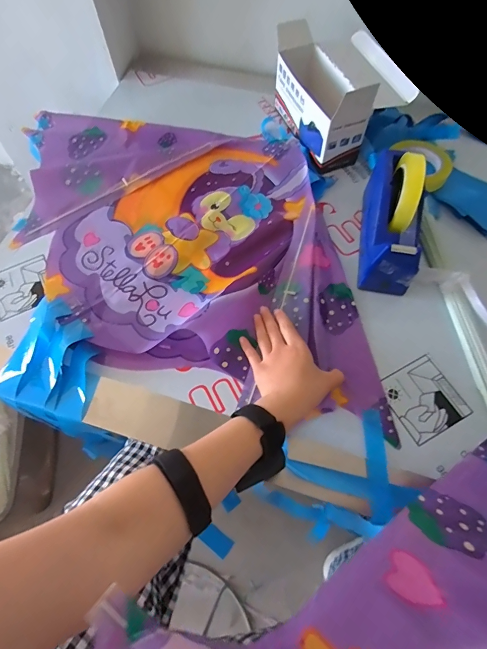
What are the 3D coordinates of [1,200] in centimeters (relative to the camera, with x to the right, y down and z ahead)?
(-80.3, -41.0, 121.0)

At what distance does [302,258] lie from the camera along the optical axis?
56.1 centimetres

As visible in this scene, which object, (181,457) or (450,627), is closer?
(450,627)

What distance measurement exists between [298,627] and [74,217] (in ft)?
2.038

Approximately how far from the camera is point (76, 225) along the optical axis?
60.7cm

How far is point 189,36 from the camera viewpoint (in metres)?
0.908

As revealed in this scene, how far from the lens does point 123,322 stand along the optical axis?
52.4 cm

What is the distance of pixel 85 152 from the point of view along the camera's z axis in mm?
681

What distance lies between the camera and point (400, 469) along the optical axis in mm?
442

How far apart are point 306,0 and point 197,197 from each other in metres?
0.740

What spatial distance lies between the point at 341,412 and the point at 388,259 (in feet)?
0.700

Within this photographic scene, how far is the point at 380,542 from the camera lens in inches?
11.14

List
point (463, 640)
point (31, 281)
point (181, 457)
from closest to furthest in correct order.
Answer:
point (463, 640), point (181, 457), point (31, 281)

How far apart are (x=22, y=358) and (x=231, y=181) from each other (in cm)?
43.7

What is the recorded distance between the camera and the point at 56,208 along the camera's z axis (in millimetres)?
616

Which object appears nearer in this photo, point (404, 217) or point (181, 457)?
point (181, 457)

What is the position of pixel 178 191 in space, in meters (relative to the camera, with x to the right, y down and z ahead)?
(-0.114, -0.231, 0.635)

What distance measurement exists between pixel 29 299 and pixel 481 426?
653 millimetres

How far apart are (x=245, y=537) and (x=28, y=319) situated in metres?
0.630

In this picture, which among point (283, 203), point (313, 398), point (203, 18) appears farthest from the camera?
point (203, 18)

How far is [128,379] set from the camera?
0.497 m

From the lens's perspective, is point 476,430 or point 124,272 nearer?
point 476,430

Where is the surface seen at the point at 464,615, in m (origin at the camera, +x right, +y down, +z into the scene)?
(0.142, 0.188, 0.235)
